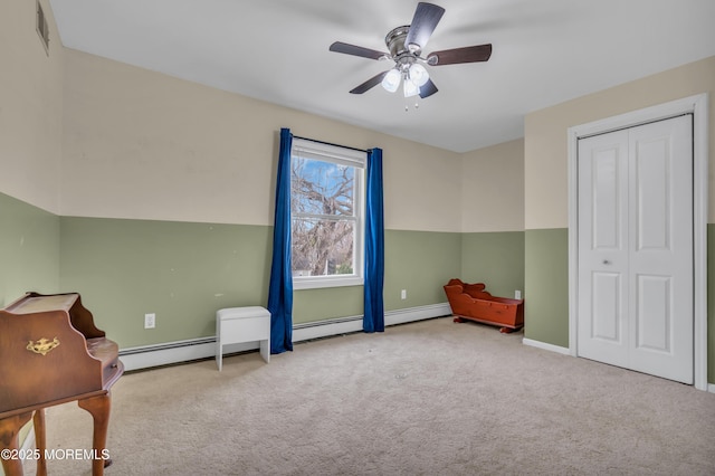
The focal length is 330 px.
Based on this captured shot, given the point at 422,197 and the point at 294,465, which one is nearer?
the point at 294,465

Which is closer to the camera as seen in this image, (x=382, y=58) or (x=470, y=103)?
(x=382, y=58)

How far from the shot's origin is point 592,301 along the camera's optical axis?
320 centimetres

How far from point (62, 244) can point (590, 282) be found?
455 centimetres

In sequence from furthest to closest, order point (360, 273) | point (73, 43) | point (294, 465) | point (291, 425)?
point (360, 273) > point (73, 43) > point (291, 425) > point (294, 465)

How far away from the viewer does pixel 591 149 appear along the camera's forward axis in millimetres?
3215

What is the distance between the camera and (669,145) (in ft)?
9.00

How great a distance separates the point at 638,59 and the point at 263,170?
3.35 meters

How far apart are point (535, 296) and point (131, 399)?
12.3 feet

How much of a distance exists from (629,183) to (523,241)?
1684 mm

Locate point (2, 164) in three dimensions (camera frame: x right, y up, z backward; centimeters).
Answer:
(-155, 32, -146)

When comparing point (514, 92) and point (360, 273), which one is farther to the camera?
point (360, 273)

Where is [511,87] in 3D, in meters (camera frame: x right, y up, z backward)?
(1.42, 1.39, -3.10)

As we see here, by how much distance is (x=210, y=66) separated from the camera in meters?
2.80

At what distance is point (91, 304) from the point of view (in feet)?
8.63

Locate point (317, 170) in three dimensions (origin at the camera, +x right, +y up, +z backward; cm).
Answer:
(-47, 80, -395)

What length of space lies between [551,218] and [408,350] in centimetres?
203

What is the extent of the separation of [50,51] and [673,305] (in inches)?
193

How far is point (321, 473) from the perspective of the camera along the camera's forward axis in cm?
158

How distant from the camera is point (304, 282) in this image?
3.71 m

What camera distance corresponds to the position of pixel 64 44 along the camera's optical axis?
2.51m

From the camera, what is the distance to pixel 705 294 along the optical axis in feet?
8.38

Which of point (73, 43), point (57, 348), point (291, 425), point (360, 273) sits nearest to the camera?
point (57, 348)
